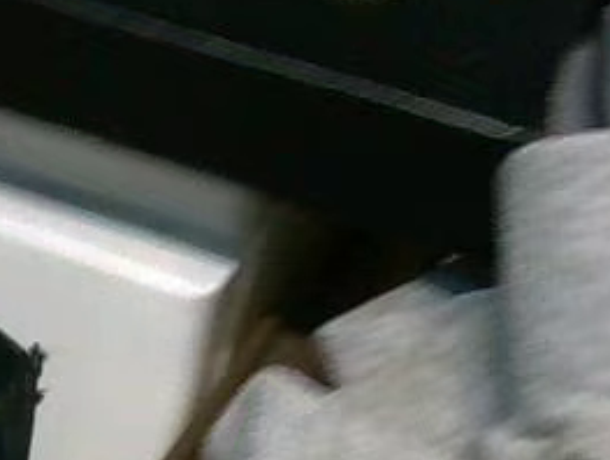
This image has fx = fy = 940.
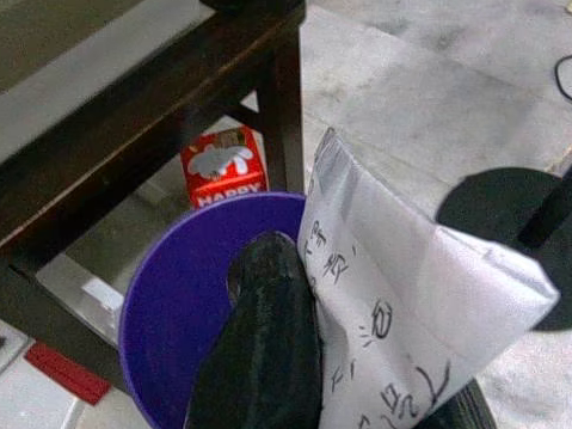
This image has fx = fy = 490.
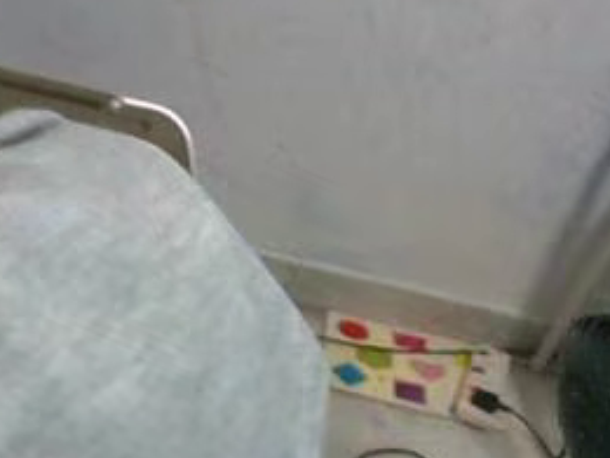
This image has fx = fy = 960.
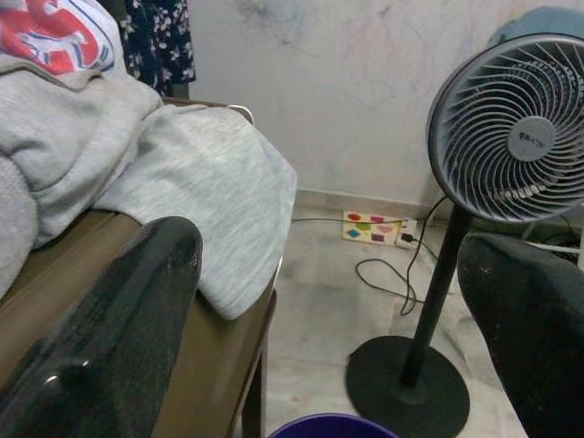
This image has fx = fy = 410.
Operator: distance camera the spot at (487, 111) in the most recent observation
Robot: Around 552 millimetres.
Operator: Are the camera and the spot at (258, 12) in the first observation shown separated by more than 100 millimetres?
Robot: Yes.
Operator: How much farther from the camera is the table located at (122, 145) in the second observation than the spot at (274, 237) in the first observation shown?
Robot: 138 millimetres.
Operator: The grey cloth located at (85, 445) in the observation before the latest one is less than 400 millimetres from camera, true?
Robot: Yes.
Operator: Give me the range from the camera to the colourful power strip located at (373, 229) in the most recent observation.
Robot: Around 1520 millimetres.
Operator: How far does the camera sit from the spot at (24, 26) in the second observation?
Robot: Around 256 millimetres.
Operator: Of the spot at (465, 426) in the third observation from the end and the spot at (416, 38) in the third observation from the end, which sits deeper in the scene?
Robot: The spot at (416, 38) in the third observation from the end.
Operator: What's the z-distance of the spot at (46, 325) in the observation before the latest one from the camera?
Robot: Around 182 millimetres.
